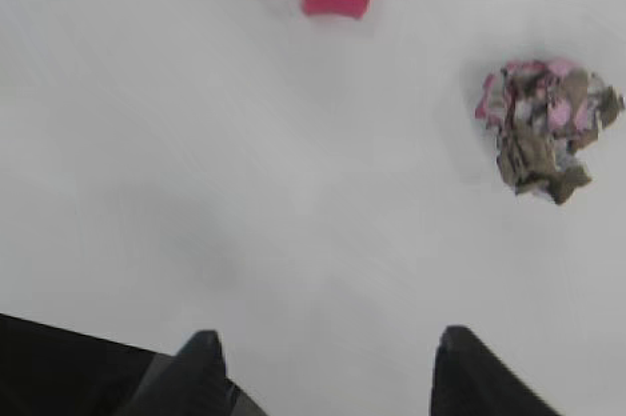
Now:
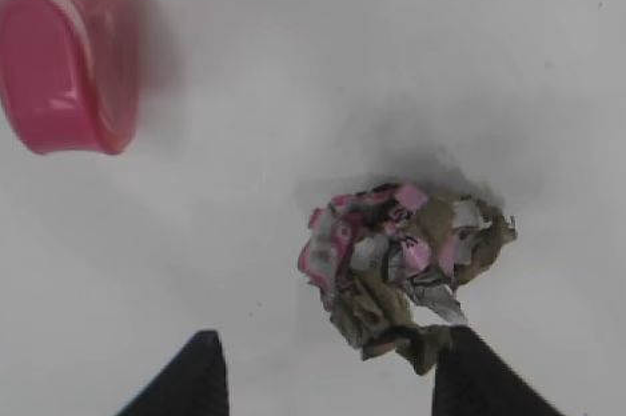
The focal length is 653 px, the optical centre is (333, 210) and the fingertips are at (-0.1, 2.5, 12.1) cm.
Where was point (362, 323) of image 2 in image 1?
[516, 166]
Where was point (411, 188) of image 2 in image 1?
[560, 61]
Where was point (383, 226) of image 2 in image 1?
[536, 91]
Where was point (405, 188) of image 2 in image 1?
[555, 61]
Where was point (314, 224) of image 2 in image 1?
[488, 84]
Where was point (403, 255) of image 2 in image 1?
[548, 115]
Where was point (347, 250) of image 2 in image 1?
[511, 106]
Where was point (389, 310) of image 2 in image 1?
[536, 156]
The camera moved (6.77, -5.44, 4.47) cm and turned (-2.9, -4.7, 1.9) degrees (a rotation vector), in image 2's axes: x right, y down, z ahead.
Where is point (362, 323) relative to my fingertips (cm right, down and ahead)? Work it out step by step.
Same point in image 1: (516, 166)
Lens distortion: small
Corrected for the turn = (516, 166) rotated by (2.9, 4.7, -1.9) degrees = (574, 124)
Parallax in x = 574 - 362 = 212 px
Pixels from centre = 574 - 333 = 241 px
Depth = (focal length * move right - pixels from centre * move ahead) / parallax = (653 * 6.77 - 241 * 4.47) / 212 = (4420.81 - 1077.27) / 212 = 3343.54 / 212 = 15.8 cm
Right of the camera = (x - centre x) * depth / focal length = (362 - 333) * 15.8 / 653 = 0.7 cm
Down from the camera = (y - centre y) * depth / focal length = (323 - 210) * 15.8 / 653 = 2.7 cm
Offset = (right, down, depth) - fingertips = (0.7, 2.7, 15.8) - (-0.1, 2.5, 12.1) = (0.8, 0.2, 3.7) cm
Would the fingertips close on that exact spot? no
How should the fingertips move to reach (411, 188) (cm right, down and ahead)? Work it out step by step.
Same point in image 1: (560, 61)
Lens distortion: small
Corrected for the turn = (560, 61) rotated by (2.9, 4.7, -1.9) degrees = (620, 11)
Parallax in x = 620 - 411 = 209 px
Pixels from centre = 620 - 333 = 287 px
Depth = (focal length * move right - pixels from centre * move ahead) / parallax = (653 * 6.77 - 287 * 4.47) / 209 = (4420.81 - 1282.89) / 209 = 3137.92 / 209 = 15.0 cm
Right of the camera = (x - centre x) * depth / focal length = (411 - 333) * 15.0 / 653 = 1.8 cm
Down from the camera = (y - centre y) * depth / focal length = (188 - 210) * 15.0 / 653 = -0.5 cm
Offset = (right, down, depth) - fingertips = (1.8, -0.5, 15.0) - (-0.1, 2.5, 12.1) = (1.9, -3.0, 2.9) cm
Would the fingertips close on that exact spot? no
